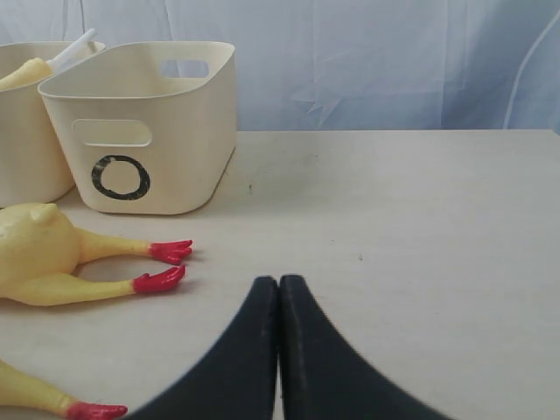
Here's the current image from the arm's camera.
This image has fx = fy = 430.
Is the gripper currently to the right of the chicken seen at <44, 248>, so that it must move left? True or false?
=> True
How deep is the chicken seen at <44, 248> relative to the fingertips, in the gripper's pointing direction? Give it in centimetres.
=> 22.5 centimetres
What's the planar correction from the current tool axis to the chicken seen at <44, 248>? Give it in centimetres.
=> Left by 19.3 centimetres, down by 10.0 centimetres
